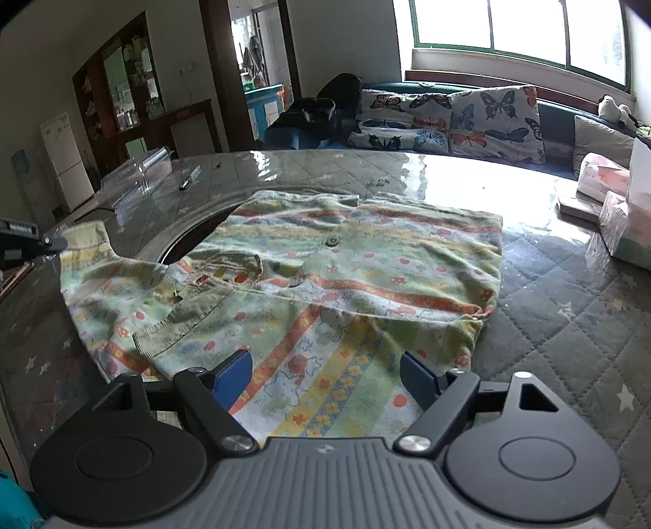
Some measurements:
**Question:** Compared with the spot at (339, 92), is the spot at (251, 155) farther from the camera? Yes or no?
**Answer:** No

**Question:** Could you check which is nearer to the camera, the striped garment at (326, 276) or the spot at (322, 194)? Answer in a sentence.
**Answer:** Comparing the striped garment at (326, 276) and the spot at (322, 194), the smaller distance from the camera belongs to the striped garment at (326, 276).

